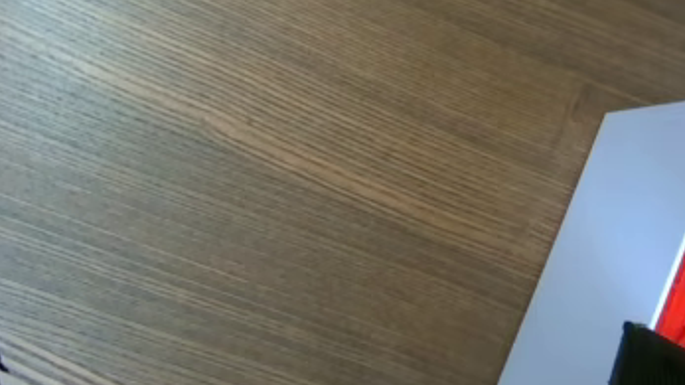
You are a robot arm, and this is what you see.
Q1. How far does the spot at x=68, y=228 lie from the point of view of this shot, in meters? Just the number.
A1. 0.295

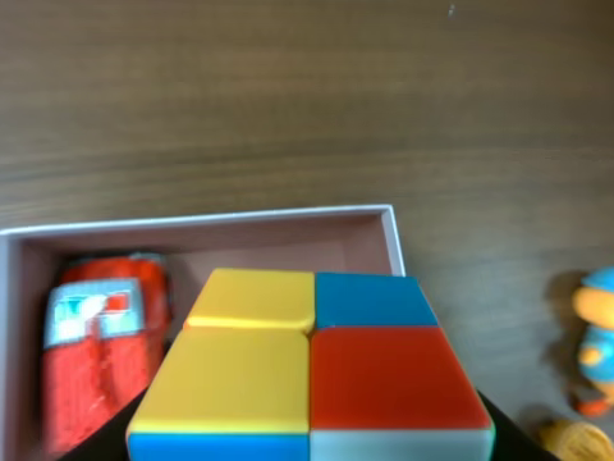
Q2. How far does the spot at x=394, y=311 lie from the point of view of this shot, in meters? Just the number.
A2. 0.084

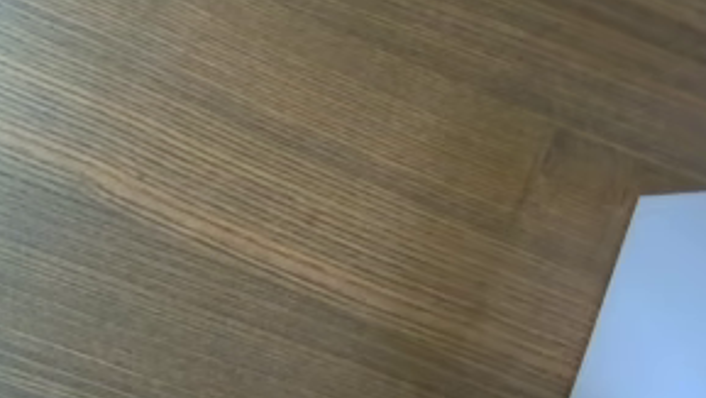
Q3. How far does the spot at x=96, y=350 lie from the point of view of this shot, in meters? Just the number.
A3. 0.289

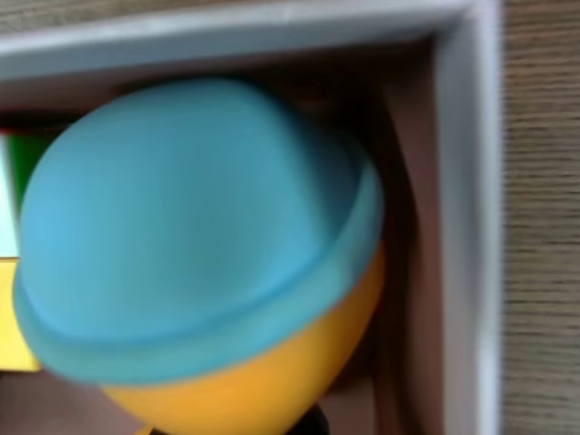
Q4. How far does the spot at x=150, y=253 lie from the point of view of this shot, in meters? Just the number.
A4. 0.064

